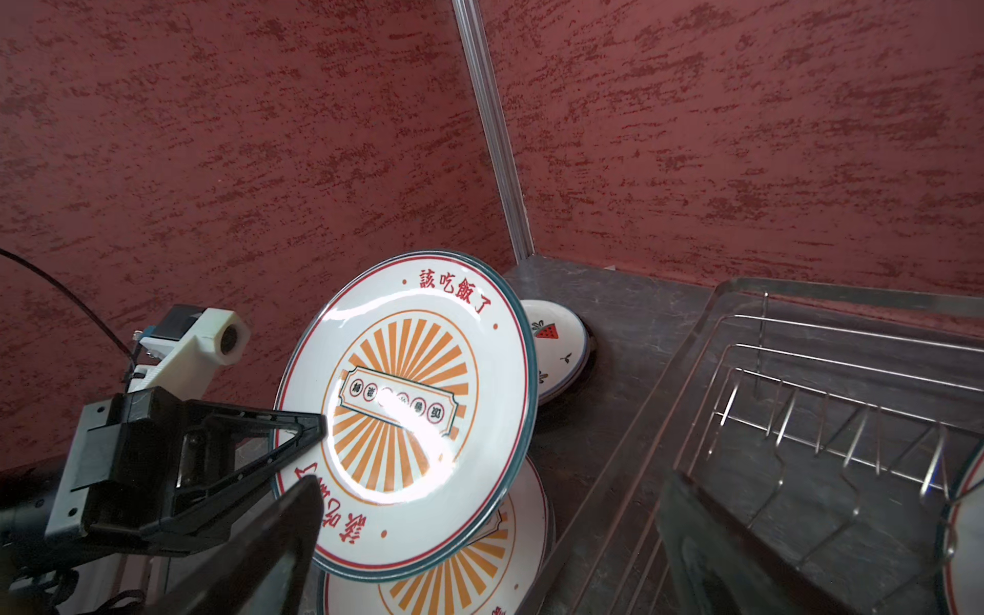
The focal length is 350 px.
Query: Could you estimate how far the top plate at x=415, y=360 is from the fingertips of the gripper?
Result: 13.7 centimetres
Query: what in-plane offset gets the end effector aligned with the edge-on sunburst plate at x=483, y=579 in the wrist cam view
Result: 0.0 centimetres right; 20.9 centimetres down
Query: fingertips to the dish rack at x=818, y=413 under 90 centimetres? Return a boolean.
Result: true
Query: From the tips of the fingers, how far forward along the approach axis is the edge-on sunburst plate at x=483, y=579?
Result: 8.3 centimetres
